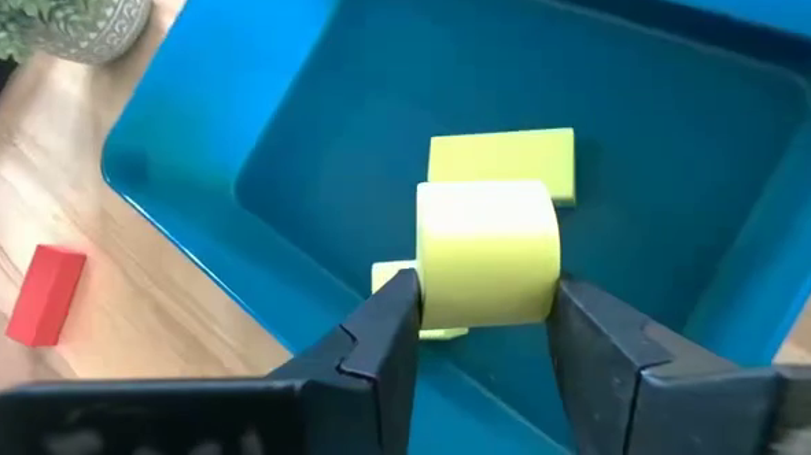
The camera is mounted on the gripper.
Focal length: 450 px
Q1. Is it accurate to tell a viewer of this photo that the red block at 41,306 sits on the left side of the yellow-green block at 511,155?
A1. yes

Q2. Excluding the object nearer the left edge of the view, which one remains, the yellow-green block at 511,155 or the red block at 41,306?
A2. the yellow-green block

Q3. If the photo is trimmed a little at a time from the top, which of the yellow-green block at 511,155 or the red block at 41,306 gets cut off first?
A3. the yellow-green block

